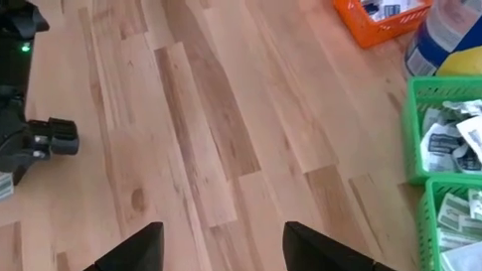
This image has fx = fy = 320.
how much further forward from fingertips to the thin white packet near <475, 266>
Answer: 0.135 metres
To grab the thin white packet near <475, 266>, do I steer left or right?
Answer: Right
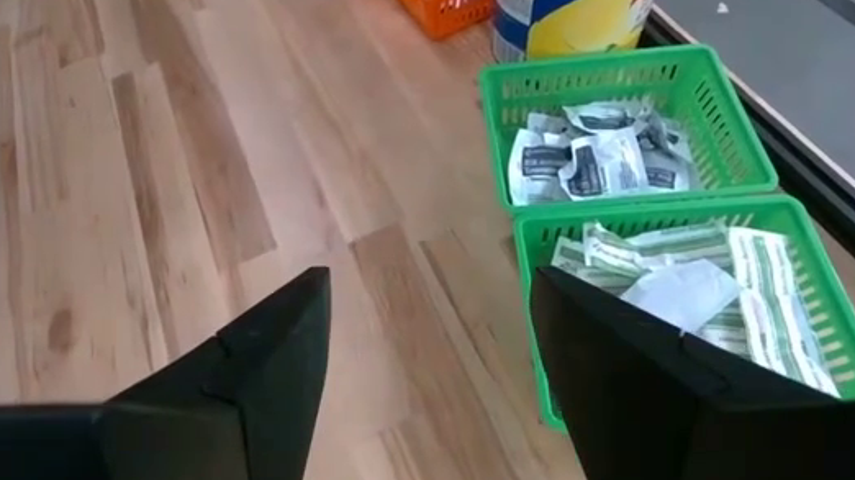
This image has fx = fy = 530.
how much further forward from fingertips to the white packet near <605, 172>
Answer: 0.204 metres
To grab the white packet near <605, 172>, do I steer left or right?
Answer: Right
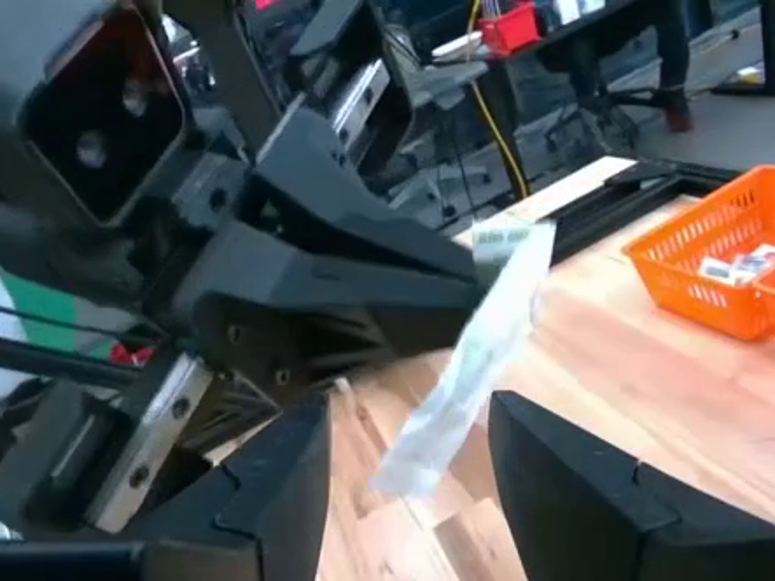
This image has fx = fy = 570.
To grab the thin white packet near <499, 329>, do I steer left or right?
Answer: Right
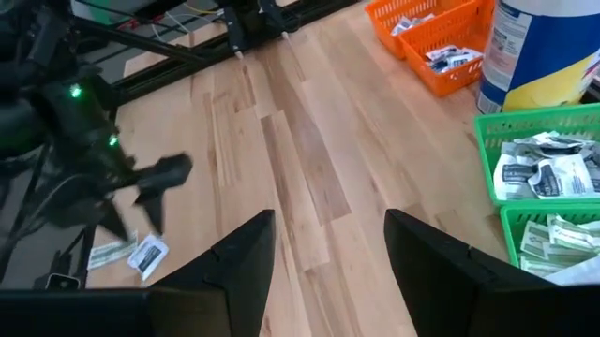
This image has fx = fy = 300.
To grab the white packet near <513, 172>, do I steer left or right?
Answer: Right
